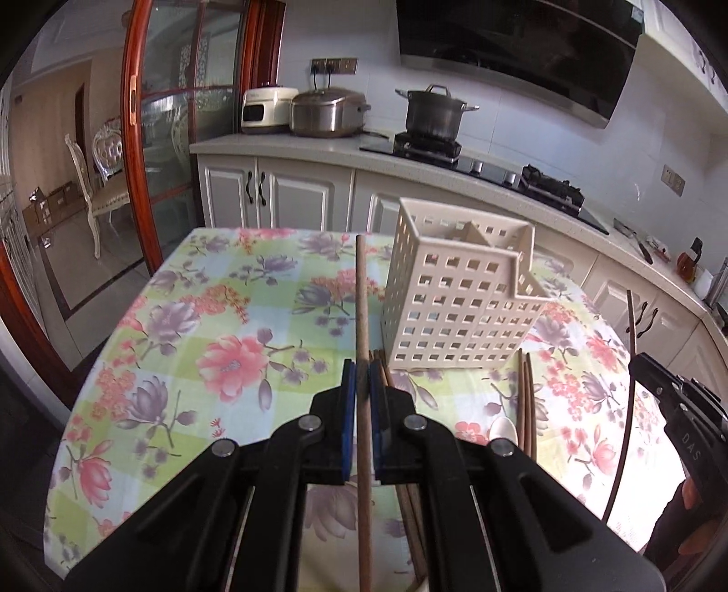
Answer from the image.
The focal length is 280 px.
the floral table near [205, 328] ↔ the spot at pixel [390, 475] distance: 30 cm.
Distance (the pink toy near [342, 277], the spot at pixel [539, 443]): Pink toy not visible.
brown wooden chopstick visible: True.
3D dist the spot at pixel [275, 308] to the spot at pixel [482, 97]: 121 cm.
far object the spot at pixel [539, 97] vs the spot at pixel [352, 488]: The spot at pixel [539, 97].
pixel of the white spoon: [503, 428]
